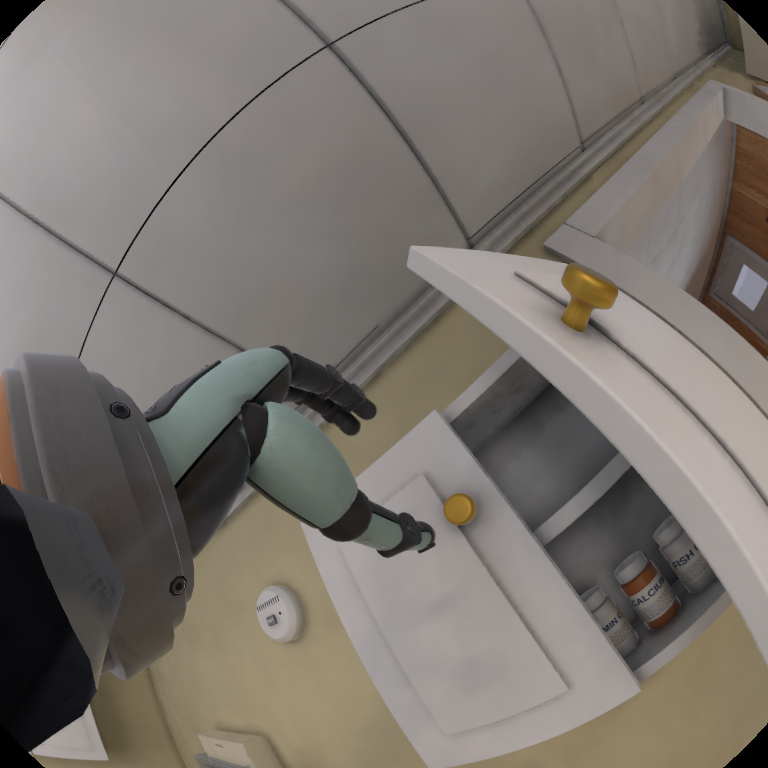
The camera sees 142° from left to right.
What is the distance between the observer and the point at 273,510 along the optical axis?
23.94 inches

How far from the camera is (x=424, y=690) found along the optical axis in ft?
0.617

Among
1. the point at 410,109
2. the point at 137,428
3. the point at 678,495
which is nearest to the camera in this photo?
the point at 137,428

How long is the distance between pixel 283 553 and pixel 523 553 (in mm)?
507

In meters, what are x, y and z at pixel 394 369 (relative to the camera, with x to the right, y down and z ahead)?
(0.020, -0.027, 0.573)

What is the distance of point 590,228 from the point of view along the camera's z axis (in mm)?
423

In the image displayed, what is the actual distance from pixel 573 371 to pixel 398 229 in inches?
16.76

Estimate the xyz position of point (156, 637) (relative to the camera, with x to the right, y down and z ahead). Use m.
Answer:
(-0.034, 0.038, 0.026)

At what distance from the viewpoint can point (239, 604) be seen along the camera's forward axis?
1.819 ft

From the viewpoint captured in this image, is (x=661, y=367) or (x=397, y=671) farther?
(x=397, y=671)

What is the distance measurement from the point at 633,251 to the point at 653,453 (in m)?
1.262

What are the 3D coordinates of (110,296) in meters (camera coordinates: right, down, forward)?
(-0.383, -0.123, 0.300)

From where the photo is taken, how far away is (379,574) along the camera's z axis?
271mm

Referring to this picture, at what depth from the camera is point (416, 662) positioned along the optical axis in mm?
207

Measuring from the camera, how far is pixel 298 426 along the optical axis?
78 millimetres

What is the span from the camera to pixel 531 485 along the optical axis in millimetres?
354

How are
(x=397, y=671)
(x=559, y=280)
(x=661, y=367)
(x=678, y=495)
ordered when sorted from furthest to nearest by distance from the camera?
(x=397, y=671)
(x=559, y=280)
(x=661, y=367)
(x=678, y=495)

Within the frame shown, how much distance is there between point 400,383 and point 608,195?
1.890 feet

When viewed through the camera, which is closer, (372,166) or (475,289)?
(475,289)

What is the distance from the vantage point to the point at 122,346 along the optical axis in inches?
13.83

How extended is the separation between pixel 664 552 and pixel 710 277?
419.4 cm

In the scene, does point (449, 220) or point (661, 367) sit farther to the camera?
point (449, 220)

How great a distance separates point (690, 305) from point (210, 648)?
4.288ft
